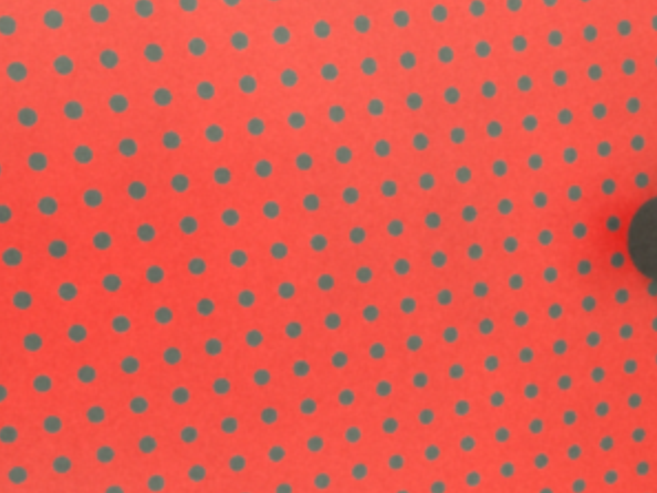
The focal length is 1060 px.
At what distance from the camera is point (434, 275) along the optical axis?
22.5 cm

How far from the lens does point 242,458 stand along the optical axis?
21.9cm

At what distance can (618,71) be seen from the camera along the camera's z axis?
0.756 ft

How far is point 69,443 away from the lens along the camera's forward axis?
0.692ft

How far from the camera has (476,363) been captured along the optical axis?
0.228 m
